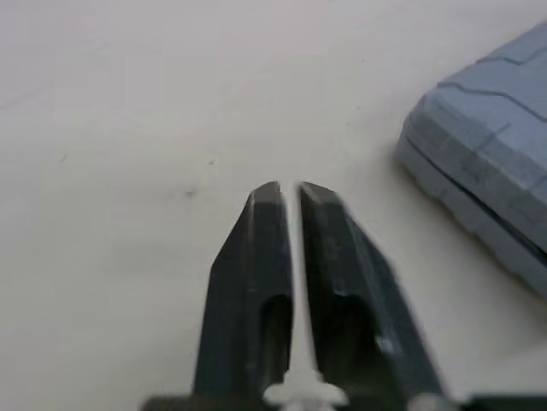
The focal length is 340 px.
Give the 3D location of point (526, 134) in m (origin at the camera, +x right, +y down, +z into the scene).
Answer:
(0.108, -0.030, 0.143)

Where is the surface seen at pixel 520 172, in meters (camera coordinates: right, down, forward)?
(0.099, -0.013, 0.134)

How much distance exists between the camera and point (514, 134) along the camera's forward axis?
0.468 ft

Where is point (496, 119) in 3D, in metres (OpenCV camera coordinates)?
(0.099, -0.038, 0.148)

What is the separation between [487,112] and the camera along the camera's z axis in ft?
0.494

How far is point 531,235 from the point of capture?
13.8cm

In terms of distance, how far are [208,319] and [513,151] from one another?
0.142 metres

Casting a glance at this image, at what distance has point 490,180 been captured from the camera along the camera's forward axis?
14.4 centimetres

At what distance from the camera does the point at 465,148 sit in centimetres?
14.9

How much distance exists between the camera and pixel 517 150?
13.7 cm

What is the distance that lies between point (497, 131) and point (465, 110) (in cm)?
1.7

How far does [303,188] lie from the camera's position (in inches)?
3.57

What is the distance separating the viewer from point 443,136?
15.7 centimetres

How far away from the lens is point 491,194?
0.480ft
